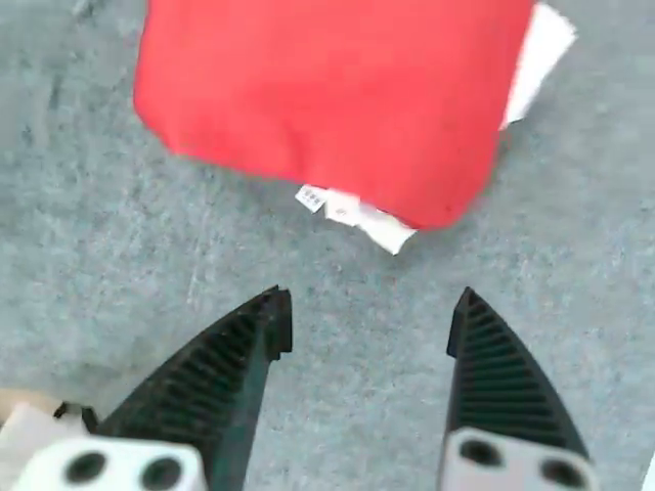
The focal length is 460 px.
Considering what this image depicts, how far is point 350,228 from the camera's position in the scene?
28.8 cm

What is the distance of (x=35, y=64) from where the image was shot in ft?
0.761

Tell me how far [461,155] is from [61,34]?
20.4cm

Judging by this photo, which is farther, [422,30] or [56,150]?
[56,150]

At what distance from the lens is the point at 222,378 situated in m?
0.097

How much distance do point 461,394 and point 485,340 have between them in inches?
0.86

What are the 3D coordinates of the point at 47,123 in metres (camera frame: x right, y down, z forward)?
(-0.140, -0.059, 0.238)

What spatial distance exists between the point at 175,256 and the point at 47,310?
2.92 inches

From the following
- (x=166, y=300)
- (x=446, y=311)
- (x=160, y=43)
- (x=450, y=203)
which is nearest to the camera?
(x=160, y=43)

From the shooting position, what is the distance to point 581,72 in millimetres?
303

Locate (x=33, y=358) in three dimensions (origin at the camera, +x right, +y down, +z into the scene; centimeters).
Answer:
(-16.1, 6.7, 26.1)

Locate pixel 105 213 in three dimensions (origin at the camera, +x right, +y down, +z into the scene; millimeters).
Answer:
(-117, -14, 253)

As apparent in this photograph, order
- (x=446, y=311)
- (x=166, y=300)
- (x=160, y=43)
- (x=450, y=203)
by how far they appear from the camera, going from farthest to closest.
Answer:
(x=446, y=311)
(x=166, y=300)
(x=450, y=203)
(x=160, y=43)

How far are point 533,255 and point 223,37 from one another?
0.817 ft

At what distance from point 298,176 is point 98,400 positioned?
18.5 centimetres

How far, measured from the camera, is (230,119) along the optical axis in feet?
0.624

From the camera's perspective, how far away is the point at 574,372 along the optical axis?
0.358 m

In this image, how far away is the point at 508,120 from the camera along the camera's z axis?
0.236 meters

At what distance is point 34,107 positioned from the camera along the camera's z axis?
236mm

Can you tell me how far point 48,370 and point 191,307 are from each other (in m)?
0.086

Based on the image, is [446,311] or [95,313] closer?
[95,313]

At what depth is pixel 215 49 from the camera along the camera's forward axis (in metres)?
0.190

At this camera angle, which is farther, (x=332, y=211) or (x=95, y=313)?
(x=95, y=313)
